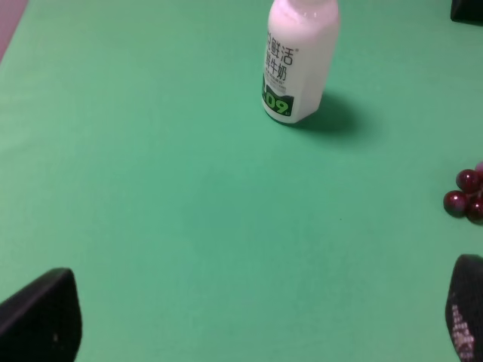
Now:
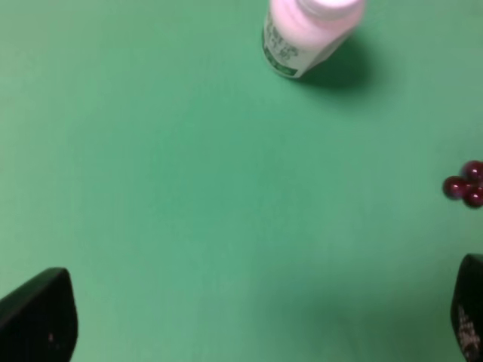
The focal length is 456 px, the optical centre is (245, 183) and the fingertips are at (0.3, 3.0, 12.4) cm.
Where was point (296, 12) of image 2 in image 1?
[289, 9]
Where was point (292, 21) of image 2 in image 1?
[286, 18]
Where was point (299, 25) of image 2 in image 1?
[291, 19]
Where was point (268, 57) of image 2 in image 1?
[268, 100]
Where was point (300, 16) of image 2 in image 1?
[292, 12]
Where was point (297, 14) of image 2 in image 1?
[290, 11]
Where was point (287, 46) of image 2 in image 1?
[283, 52]
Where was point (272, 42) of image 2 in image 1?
[271, 66]
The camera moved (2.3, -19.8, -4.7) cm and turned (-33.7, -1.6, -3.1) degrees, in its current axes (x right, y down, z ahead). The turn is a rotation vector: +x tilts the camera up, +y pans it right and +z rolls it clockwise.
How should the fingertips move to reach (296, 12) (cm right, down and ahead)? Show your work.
In image 1: (289, 9)
Lens distortion: small
With the camera's turn undone = (289, 9) rotated by (33.7, 1.6, 3.1) degrees = (359, -455)
Parallax in y = -455 - 12 = -467 px
Pixels from centre = -455 - 183 = -638 px
Depth = (focal length * move down - pixels from centre * move ahead) / parallax = (456 * (-19.8) - (-638) * (-4.7)) / (-467) = (-9028.8 - 2998.6) / (-467) = -12027.4 / (-467) = 25.8 cm
Right of the camera = (x - centre x) * depth / focal length = (296 - 245) * 25.8 / 456 = 2.9 cm
Down from the camera = (y - centre y) * depth / focal length = (12 - 183) * 25.8 / 456 = -9.7 cm
Offset = (right, down, depth) - fingertips = (2.9, -9.7, 25.8) - (0.3, 3.0, 12.4) = (2.6, -12.7, 13.4) cm
Would closing now pinch that exact spot? no
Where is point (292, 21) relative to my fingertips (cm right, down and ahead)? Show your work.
In image 1: (286, 18)
Lens distortion: small
With the camera's turn undone = (286, 18) rotated by (33.7, 1.6, 3.1) degrees = (352, -432)
Parallax in y = -432 - 21 = -453 px
Pixels from centre = -432 - 183 = -615 px
Depth = (focal length * move down - pixels from centre * move ahead) / parallax = (456 * (-19.8) - (-615) * (-4.7)) / (-453) = (-9028.8 - 2890.5) / (-453) = -11919.3 / (-453) = 26.3 cm
Right of the camera = (x - centre x) * depth / focal length = (292 - 245) * 26.3 / 456 = 2.7 cm
Down from the camera = (y - centre y) * depth / focal length = (21 - 183) * 26.3 / 456 = -9.3 cm
Offset = (right, down, depth) - fingertips = (2.7, -9.3, 26.3) - (0.3, 3.0, 12.4) = (2.4, -12.3, 13.9) cm
Would closing now pinch that exact spot? no
